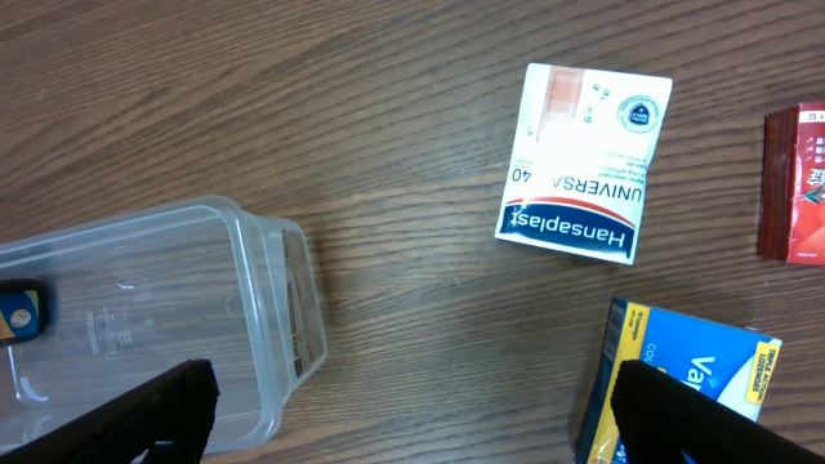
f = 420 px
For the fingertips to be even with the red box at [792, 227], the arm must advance 0.136 m.
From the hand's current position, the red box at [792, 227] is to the right.
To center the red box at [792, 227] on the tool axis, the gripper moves 0.209 m to the right and 0.021 m down.
